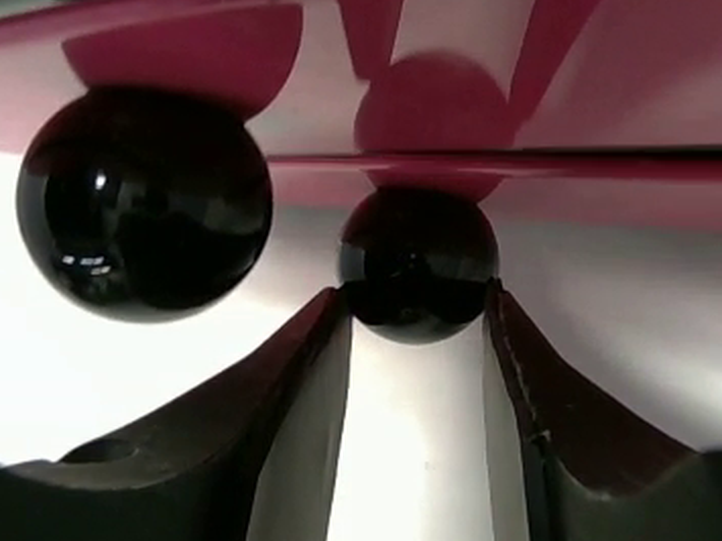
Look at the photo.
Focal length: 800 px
Figure out whether the spot at (116, 80) or the spot at (472, 527) is nearer the camera.
[A] the spot at (472, 527) [B] the spot at (116, 80)
Answer: B
The spot at (609, 340) and the spot at (234, 263): which one is nearer to the camera?
[A] the spot at (609, 340) [B] the spot at (234, 263)
Answer: B
Could you check which is nearer to the camera, the spot at (291, 177) or the spot at (670, 464)?
[A] the spot at (670, 464) [B] the spot at (291, 177)
Answer: A
is the camera less than 3.8 centimetres away from the spot at (635, 17)
[A] No [B] Yes
Answer: A
Work out how far the spot at (116, 80) is from the spot at (234, 263).
[A] 2.6 centimetres [B] 1.5 centimetres
Answer: A
Report the point-to-point distance between the spot at (609, 340) and the spot at (291, 177).
[A] 22.1 centimetres [B] 12.6 centimetres [C] 7.2 centimetres
Answer: C
How far is the spot at (635, 17) located from the spot at (472, 527)?
[A] 22.9 centimetres [B] 5.0 centimetres [C] 13.8 centimetres [D] 8.3 centimetres
Answer: C
